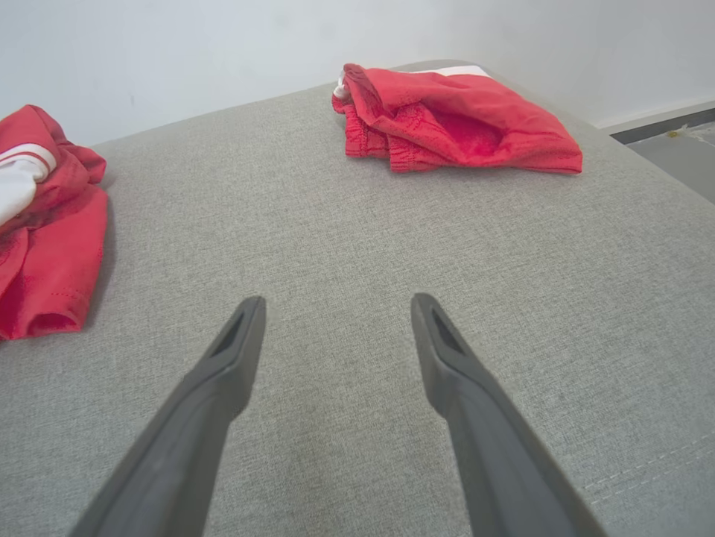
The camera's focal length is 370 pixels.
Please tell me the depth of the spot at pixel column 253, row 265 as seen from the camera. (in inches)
It's 9.0 in away.

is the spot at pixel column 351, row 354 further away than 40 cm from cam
No.

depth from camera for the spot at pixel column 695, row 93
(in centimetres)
It's about 81.8 cm away.

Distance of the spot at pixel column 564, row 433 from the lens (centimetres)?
Looks like 15.7 cm.

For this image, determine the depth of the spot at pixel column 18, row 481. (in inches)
Around 6.2 in.

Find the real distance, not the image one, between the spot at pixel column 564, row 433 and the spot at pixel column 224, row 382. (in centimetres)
It comes to 15.4 cm.

